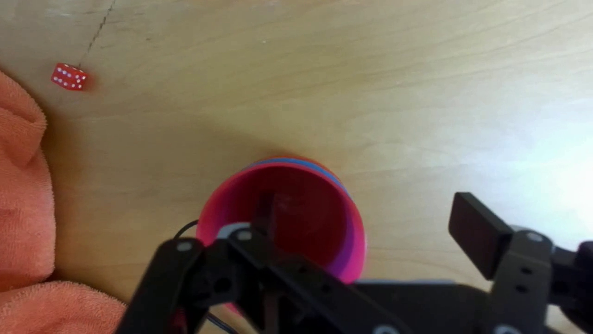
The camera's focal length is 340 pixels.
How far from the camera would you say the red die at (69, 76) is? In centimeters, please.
The red die at (69, 76) sits 25.2 cm from the camera.

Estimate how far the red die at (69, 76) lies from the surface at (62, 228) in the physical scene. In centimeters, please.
The distance from the surface at (62, 228) to the red die at (69, 76) is 12.6 cm.

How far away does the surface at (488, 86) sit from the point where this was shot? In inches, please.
Looking through the camera, the surface at (488, 86) is about 9.9 in away.

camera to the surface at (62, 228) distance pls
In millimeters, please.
Relative to the camera, the surface at (62, 228) sits at a depth of 285 mm.

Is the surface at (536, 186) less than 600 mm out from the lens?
yes

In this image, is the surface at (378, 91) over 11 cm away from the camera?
yes

